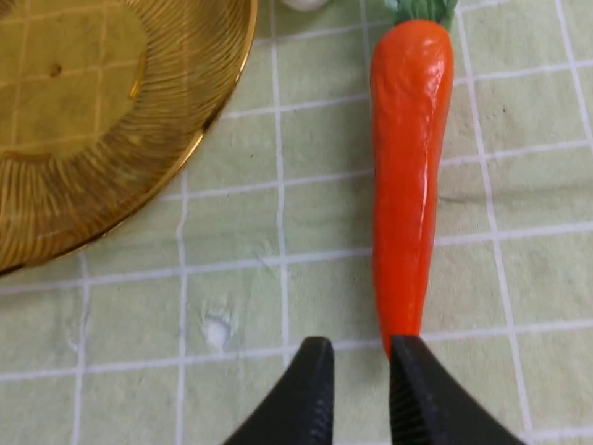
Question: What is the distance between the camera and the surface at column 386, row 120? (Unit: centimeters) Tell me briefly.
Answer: Roughly 24.0 centimetres.

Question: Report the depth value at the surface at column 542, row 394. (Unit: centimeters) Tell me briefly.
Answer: Somewhere near 21.7 centimetres.

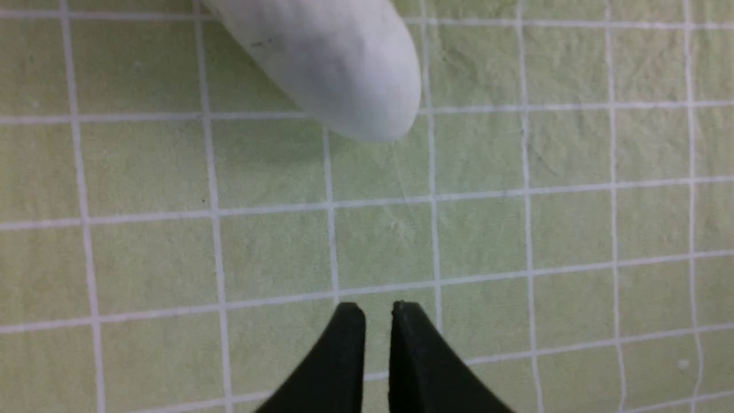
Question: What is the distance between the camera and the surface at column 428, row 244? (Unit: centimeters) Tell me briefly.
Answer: Roughly 23.7 centimetres.

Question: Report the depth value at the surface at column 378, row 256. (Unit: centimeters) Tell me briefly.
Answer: Somewhere near 23.1 centimetres.

